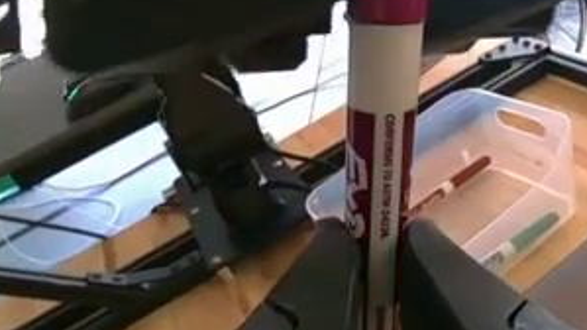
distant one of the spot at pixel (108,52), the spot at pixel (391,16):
spot at pixel (108,52)
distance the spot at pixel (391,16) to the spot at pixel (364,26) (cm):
0.4
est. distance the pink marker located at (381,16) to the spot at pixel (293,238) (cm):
56.7
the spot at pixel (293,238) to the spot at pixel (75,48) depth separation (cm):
51.3
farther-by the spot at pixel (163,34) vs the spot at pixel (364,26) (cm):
3.3
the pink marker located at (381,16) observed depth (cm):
8.3
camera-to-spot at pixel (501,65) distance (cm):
72.2
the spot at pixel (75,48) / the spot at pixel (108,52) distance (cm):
0.7
